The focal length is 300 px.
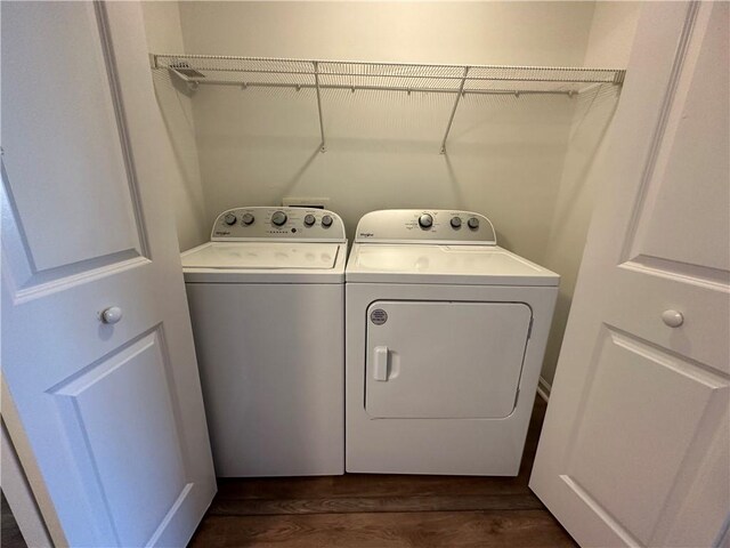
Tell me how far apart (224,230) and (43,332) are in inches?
42.9

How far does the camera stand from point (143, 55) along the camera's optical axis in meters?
0.76

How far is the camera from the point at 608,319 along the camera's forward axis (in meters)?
0.93

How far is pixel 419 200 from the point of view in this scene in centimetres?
183

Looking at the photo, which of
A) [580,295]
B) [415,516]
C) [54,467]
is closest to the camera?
[54,467]

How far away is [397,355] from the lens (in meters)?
1.15

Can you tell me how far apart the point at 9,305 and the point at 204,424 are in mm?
840

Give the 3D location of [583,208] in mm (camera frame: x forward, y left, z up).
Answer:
(1606, -1188, 357)

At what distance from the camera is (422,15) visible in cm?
152

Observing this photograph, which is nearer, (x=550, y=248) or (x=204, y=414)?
(x=204, y=414)

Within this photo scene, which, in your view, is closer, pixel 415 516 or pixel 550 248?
pixel 415 516

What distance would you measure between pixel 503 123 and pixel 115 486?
2.22 metres

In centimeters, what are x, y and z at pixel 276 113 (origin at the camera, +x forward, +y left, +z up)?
(166, 50, 90)

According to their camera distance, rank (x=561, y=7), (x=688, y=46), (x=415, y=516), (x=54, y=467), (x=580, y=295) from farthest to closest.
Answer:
(x=561, y=7), (x=415, y=516), (x=580, y=295), (x=688, y=46), (x=54, y=467)

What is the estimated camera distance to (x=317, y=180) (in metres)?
1.77

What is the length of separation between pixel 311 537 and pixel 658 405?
1.28 m

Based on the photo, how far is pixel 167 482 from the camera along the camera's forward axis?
3.12 feet

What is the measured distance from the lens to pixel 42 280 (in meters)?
0.57

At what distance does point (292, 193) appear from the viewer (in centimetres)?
179

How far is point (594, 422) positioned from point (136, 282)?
148 centimetres

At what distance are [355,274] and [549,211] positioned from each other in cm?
149

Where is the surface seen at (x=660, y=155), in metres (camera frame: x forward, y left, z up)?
(0.78, -0.78, 0.31)

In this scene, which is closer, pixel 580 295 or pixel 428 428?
pixel 580 295
